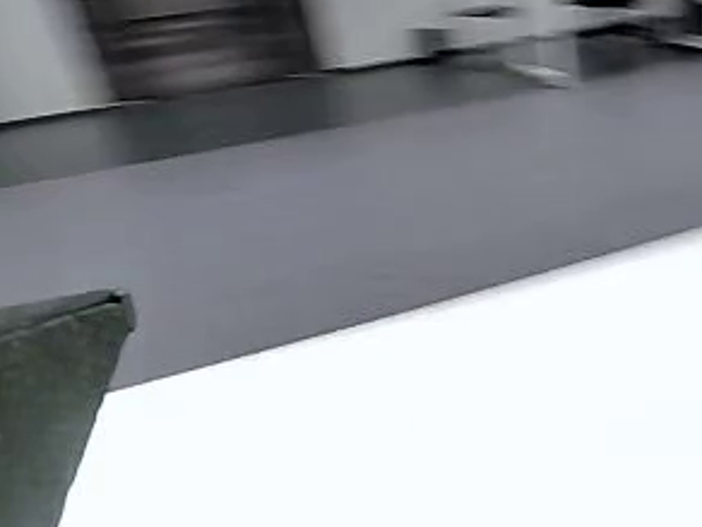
Q: How far away does the surface at column 82, row 427 sit from the point where this was shot?
A. 184 mm B. 92 mm
A: B. 92 mm
Q: From the camera, how far is the surface at column 419, row 333?
A. 144 mm B. 80 mm C. 260 mm D. 466 mm
A: D. 466 mm
Q: Work out whether the surface at column 51, row 424 or the surface at column 582, row 280 is the more distant one.
A. the surface at column 582, row 280 B. the surface at column 51, row 424
A: A. the surface at column 582, row 280
Q: depth from camera for the surface at column 85, row 386
A. 92 mm B. 44 mm C. 10 mm D. 21 mm
A: A. 92 mm
Q: What distance separates the surface at column 51, row 424 from the surface at column 82, row 427, in millimetres?
A: 6 mm
Q: distance camera the surface at column 25, row 369
A. 161 mm B. 42 mm C. 82 mm
A: C. 82 mm
Q: Compute the depth of the surface at column 39, row 496 in camera coordinates.
A. 84 mm B. 48 mm C. 146 mm
A: A. 84 mm
Q: Estimate how far the surface at column 25, row 369 lies from the surface at column 419, row 333 in the physical scene.
A. 68 mm B. 122 mm C. 219 mm D. 393 mm
A: D. 393 mm
